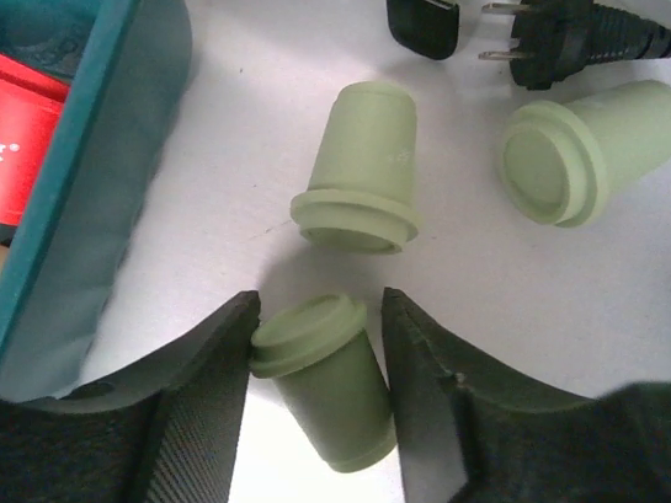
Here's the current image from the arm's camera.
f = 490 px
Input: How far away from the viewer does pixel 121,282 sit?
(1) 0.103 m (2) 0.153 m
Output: 2
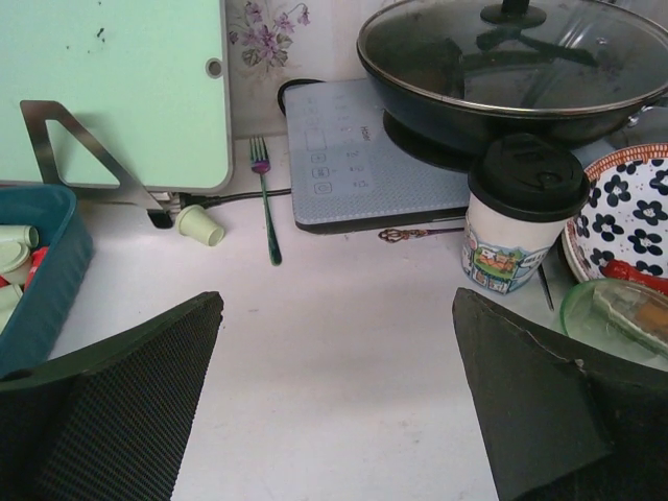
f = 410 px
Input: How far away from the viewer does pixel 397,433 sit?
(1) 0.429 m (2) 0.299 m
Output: 2
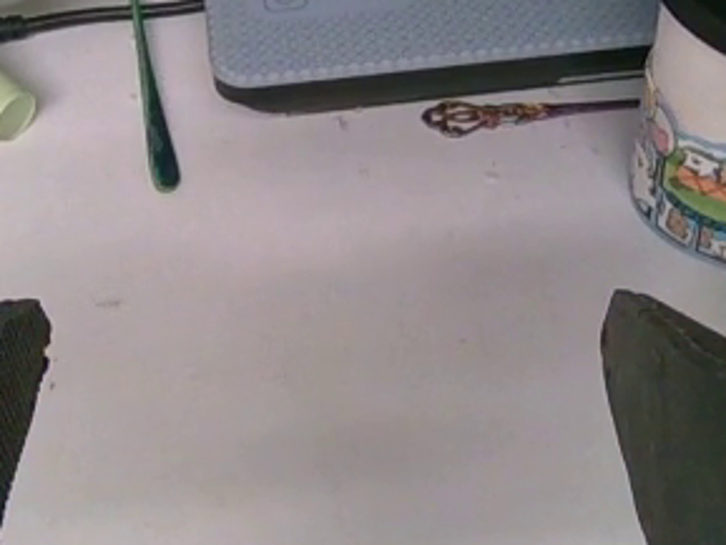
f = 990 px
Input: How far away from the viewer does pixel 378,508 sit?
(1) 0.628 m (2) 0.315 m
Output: 2
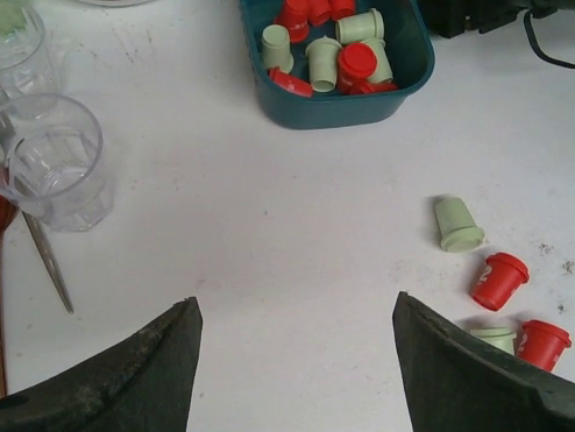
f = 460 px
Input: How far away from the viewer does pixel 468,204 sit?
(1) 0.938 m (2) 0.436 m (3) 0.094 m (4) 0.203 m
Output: 2
